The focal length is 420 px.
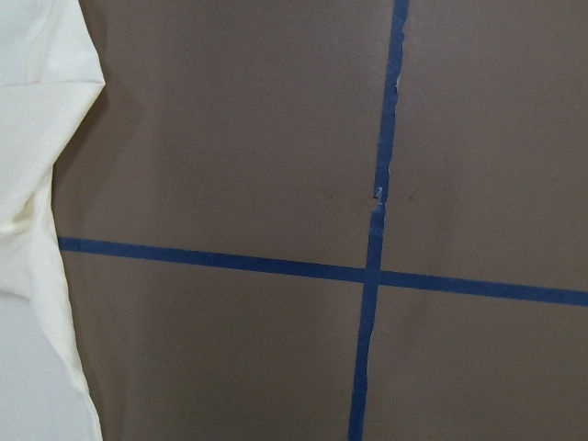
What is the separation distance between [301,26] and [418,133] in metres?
0.11

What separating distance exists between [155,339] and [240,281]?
0.07m

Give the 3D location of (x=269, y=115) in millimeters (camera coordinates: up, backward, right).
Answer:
(74, -301, -18)

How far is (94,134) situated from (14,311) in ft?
0.46

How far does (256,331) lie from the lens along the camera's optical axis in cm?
30.0

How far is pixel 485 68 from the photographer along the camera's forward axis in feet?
0.96

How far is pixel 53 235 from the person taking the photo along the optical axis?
0.31 m

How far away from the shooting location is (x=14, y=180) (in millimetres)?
307

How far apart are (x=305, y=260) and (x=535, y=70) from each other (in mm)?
205

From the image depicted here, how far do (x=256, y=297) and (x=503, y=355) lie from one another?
0.570 ft

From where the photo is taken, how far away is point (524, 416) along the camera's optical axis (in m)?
0.29

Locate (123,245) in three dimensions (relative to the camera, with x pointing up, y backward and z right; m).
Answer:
(-0.019, -0.306, -0.124)

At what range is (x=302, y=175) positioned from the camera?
29.9 centimetres

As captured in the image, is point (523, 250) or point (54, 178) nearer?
point (523, 250)

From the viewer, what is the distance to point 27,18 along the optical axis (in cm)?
31.5

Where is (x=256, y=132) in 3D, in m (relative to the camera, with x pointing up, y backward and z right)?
(0.061, -0.302, -0.027)

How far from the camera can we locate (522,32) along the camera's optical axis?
0.29 metres

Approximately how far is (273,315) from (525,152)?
0.21m

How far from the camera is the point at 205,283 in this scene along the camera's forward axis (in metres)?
0.30

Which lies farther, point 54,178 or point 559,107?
point 54,178
